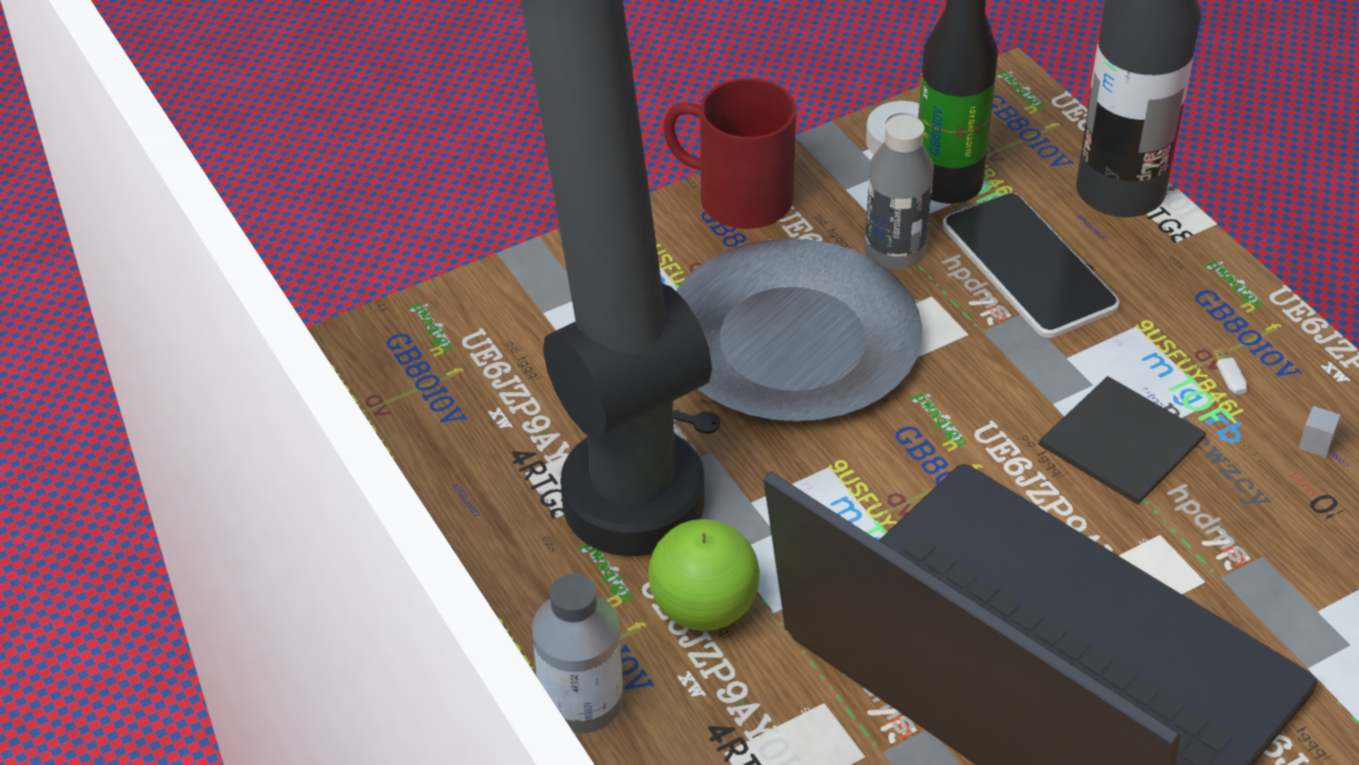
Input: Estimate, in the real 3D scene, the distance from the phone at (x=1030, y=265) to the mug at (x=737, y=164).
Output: 0.25 meters
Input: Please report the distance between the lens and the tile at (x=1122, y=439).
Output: 1.65 meters
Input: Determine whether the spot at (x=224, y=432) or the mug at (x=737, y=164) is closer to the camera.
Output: the spot at (x=224, y=432)
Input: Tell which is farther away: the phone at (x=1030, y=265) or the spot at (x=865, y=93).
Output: the spot at (x=865, y=93)
